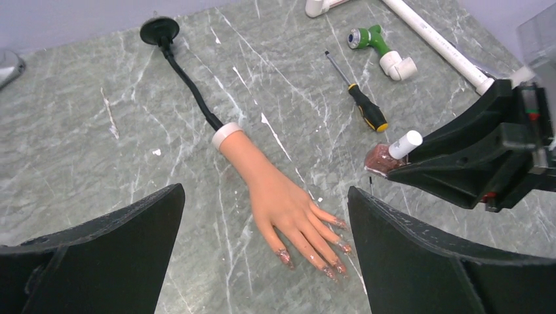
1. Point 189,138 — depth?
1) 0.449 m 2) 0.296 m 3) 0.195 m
1)
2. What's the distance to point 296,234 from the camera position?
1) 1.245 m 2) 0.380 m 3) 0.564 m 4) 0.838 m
2)
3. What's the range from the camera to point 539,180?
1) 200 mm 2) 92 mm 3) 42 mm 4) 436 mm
1)
